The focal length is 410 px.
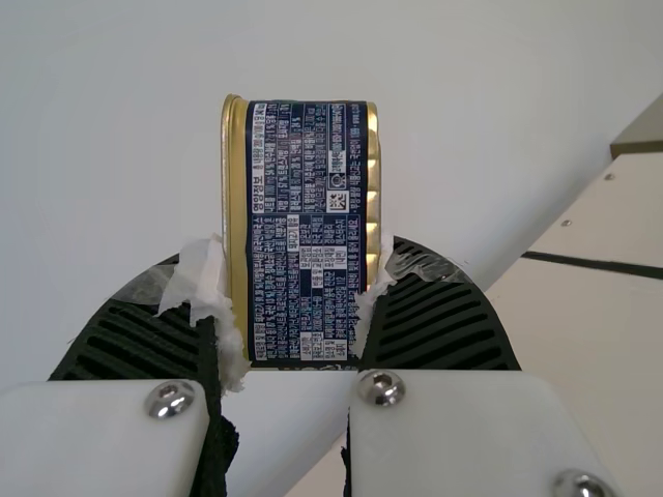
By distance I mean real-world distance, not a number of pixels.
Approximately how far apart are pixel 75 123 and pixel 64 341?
0.20m

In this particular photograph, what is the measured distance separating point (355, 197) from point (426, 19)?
0.47 metres

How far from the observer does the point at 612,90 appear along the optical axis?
695mm

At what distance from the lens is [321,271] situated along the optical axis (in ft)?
0.38

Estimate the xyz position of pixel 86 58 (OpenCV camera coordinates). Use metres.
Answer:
(-0.213, -0.159, 0.348)

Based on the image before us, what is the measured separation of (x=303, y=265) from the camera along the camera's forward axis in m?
0.12

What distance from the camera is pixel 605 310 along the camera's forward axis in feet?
1.49

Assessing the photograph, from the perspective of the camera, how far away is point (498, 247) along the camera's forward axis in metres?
0.64

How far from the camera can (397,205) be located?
0.53m

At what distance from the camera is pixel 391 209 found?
0.53m

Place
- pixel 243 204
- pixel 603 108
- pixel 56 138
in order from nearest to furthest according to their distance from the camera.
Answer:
pixel 243 204 < pixel 56 138 < pixel 603 108

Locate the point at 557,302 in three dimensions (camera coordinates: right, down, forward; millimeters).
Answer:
(278, 75, 493)

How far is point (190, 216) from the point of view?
0.41 m

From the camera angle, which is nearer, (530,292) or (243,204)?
(243,204)

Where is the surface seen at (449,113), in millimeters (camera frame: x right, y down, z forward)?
(158, -173, 542)

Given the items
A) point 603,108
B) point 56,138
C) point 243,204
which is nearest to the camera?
point 243,204

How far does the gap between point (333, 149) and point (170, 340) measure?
0.06m

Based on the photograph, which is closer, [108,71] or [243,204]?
[243,204]

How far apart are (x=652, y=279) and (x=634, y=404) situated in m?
0.17

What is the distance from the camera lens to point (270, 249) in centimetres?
11.5

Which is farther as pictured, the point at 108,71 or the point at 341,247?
the point at 108,71

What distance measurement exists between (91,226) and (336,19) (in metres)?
0.33

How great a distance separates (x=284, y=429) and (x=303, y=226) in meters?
0.45
